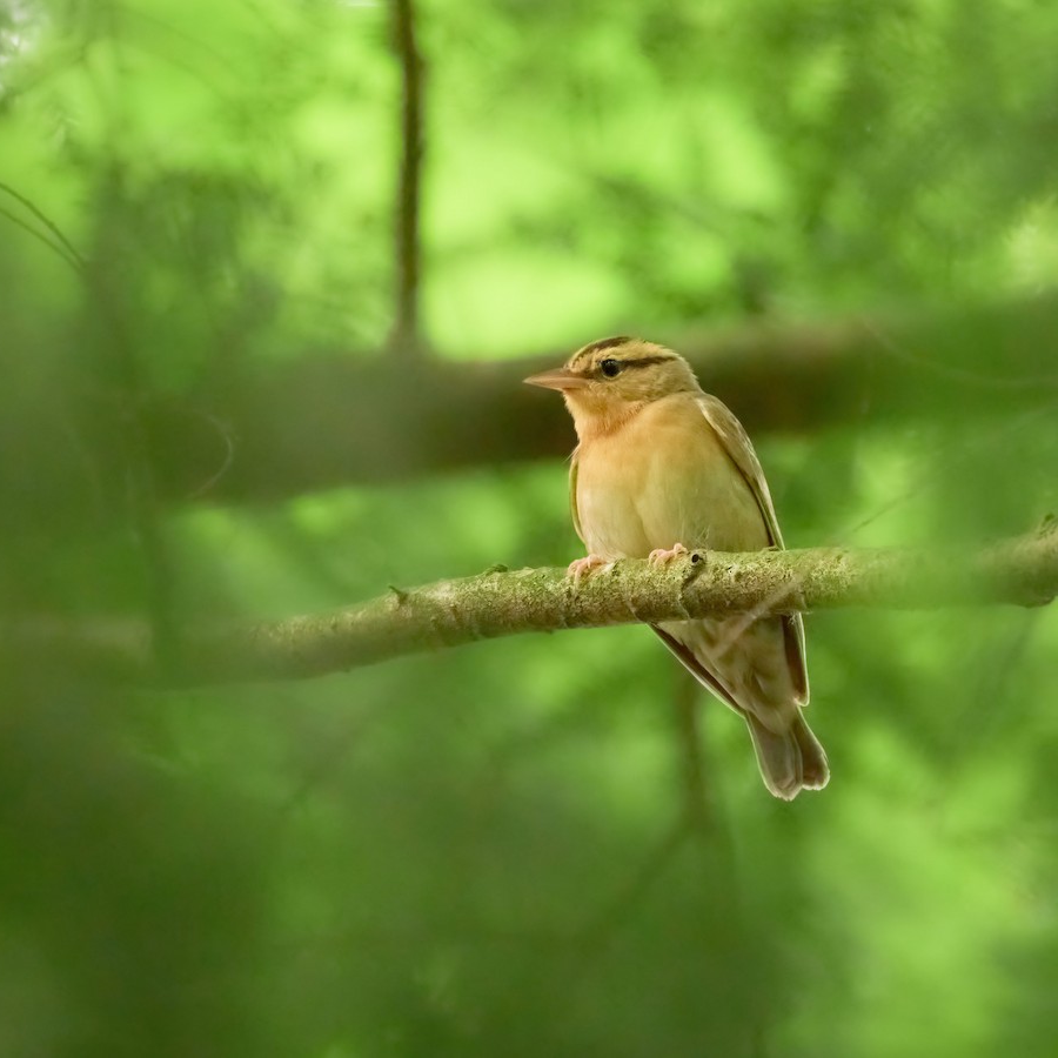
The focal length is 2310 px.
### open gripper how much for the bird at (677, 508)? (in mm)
51 millimeters

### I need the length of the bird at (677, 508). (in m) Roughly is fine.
0.12 meters

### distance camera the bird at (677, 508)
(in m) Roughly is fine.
0.59 meters

